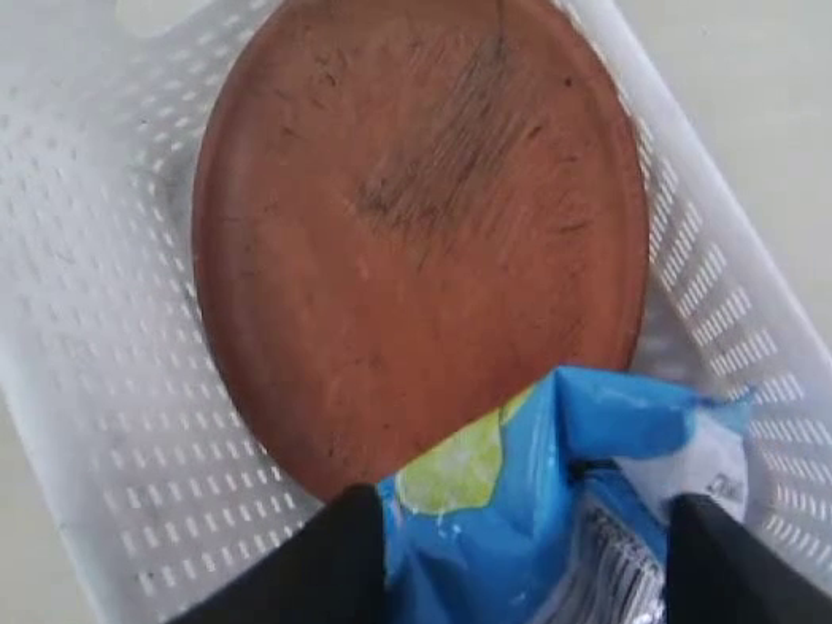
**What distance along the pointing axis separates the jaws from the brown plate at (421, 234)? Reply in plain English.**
About 10.7 centimetres along the axis.

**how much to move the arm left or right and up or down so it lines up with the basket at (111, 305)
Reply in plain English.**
Move 10.2 centimetres to the left and 1.3 centimetres up to align with the basket at (111, 305).

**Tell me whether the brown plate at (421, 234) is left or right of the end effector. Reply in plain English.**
Left, no doubt.

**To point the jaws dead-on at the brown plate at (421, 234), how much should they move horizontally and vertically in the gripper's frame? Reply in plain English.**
The in-plane displacement from the gripper axis to the brown plate at (421, 234) amounts to 2.4 centimetres to the left and 2.9 centimetres up.

